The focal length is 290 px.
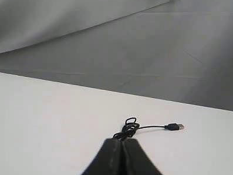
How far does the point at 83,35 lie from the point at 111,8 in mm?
144

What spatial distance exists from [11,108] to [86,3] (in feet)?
1.825

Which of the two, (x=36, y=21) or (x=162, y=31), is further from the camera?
(x=36, y=21)

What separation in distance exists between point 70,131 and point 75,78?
62.5 centimetres

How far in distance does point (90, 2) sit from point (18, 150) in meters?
0.679

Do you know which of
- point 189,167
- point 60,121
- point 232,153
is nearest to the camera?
point 189,167

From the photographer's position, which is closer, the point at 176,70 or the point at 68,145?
the point at 68,145

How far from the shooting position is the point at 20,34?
109.5 centimetres

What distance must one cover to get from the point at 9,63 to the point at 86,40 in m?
0.339

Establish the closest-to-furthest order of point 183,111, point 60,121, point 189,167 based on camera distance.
point 189,167 → point 60,121 → point 183,111

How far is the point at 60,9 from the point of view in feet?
3.393

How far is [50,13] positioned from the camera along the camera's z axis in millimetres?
1046

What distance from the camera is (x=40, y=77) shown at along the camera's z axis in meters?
1.151

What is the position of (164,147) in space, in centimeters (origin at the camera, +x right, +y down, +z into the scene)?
(8.3, 10.3, 49.5)

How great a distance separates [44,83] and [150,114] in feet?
0.917

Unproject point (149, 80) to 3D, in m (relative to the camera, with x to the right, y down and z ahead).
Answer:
(0.122, -0.027, 1.075)

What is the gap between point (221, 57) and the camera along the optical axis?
0.994 m

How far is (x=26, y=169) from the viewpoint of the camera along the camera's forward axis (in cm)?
41.5

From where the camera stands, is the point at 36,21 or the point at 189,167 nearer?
the point at 189,167

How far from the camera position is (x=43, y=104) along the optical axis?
606 mm

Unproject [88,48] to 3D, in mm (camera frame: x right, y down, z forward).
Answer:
(-104, -143, 1075)

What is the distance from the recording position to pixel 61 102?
0.622 m

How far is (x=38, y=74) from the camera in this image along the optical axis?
3.770ft
